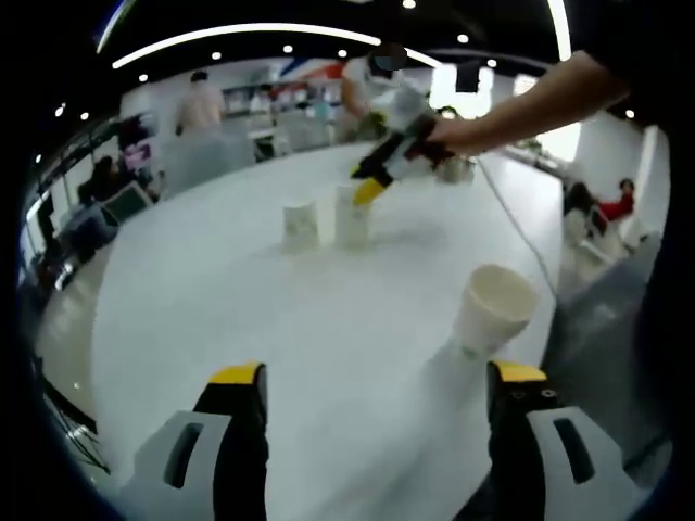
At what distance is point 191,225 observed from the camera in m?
0.479

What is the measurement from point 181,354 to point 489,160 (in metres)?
1.736

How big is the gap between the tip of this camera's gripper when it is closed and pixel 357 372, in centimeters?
12.4

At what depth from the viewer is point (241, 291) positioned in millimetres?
313

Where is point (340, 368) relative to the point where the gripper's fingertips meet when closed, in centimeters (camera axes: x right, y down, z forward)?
(-3.0, 6.0, 10.8)

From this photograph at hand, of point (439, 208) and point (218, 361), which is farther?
point (439, 208)

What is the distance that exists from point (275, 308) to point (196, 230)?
381 millimetres

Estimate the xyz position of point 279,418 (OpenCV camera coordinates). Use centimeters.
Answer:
(-9.0, 15.1, 18.0)

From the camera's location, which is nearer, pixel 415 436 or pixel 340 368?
pixel 415 436

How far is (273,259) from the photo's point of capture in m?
0.376

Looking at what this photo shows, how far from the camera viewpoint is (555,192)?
927 millimetres

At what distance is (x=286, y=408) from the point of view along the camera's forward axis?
0.190 m

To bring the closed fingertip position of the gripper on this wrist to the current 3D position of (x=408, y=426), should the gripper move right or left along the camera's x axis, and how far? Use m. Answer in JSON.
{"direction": "right", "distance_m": 0.040}

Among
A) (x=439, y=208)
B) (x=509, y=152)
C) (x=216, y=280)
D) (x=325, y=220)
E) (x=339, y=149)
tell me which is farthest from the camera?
(x=509, y=152)

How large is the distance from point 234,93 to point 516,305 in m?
5.183

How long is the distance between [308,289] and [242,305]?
10.3 cm

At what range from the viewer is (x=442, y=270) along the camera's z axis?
369 mm

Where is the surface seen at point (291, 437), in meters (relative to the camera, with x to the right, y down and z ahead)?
(-0.075, 0.164, 0.166)

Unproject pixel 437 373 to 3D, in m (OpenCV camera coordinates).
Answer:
(0.074, 0.119, 0.229)

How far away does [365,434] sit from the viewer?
17.6 centimetres

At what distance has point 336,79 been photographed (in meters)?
3.805

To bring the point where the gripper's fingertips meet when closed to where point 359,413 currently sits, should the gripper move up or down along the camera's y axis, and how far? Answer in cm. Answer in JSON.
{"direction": "down", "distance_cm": 9.3}

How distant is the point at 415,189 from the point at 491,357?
54.7 centimetres

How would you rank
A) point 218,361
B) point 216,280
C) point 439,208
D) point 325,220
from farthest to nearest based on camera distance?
point 439,208 > point 325,220 > point 216,280 > point 218,361

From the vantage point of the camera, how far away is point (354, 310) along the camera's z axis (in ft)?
0.980

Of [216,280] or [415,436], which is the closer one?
[415,436]

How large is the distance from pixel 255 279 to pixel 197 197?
624 millimetres
